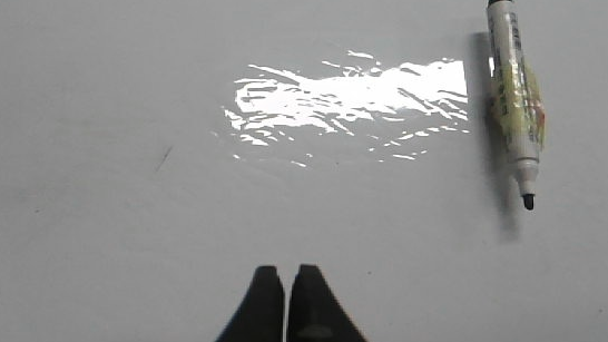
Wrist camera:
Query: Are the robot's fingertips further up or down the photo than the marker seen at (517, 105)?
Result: Down
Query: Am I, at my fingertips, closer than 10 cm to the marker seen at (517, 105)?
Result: Nope
